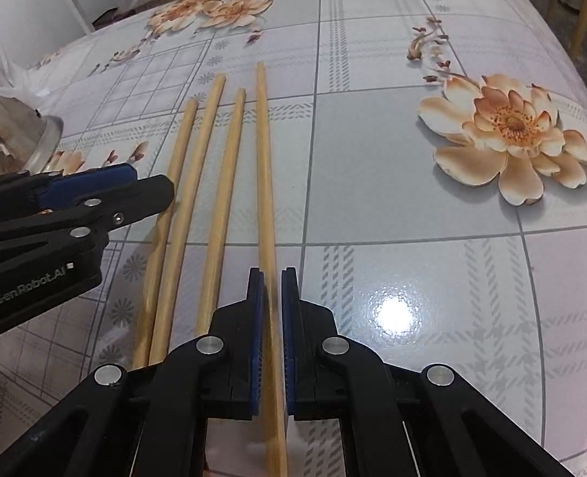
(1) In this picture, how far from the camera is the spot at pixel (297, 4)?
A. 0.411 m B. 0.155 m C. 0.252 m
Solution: C. 0.252 m
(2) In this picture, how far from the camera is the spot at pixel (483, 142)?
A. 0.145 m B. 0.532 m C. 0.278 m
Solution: A. 0.145 m
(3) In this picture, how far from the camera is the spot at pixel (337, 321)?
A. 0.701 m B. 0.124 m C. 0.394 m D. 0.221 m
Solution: B. 0.124 m
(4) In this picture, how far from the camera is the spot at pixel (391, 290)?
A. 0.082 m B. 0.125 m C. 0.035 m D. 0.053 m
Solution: B. 0.125 m
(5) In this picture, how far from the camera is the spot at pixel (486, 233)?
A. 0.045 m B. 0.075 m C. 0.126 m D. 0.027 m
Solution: C. 0.126 m
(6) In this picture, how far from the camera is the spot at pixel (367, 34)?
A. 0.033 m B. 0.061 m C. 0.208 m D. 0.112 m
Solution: C. 0.208 m
